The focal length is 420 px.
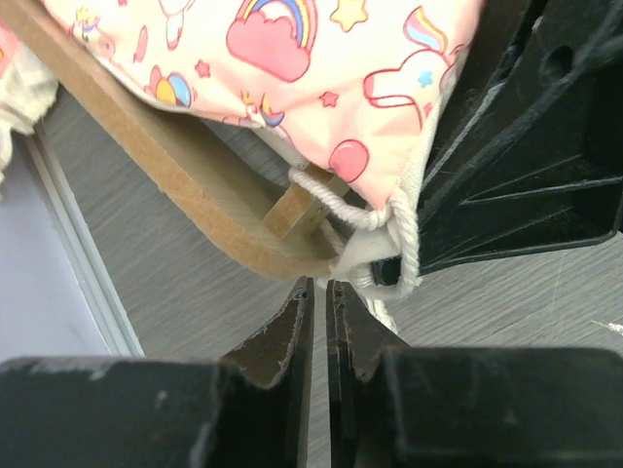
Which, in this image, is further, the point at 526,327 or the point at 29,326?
the point at 29,326

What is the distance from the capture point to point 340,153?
135 mm

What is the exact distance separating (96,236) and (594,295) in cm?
39.1

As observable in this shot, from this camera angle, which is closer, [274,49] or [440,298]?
[274,49]

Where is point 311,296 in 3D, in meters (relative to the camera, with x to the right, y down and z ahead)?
(0.000, 0.019, 0.125)

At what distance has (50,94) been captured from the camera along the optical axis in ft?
1.278

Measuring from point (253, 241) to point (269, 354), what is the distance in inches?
3.54

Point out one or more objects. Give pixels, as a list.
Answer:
- white cord [364,218]

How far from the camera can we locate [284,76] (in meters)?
0.143

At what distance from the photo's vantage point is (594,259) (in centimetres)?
24.7

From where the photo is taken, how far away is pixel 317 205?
0.189 meters

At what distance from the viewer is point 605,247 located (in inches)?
9.63

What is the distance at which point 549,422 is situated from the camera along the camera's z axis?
0.030 meters

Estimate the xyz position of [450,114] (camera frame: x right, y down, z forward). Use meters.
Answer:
(0.043, -0.037, 0.129)

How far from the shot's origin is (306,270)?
181mm

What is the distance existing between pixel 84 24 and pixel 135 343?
0.260 m

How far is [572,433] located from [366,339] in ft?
0.192

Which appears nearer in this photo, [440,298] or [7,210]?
[440,298]
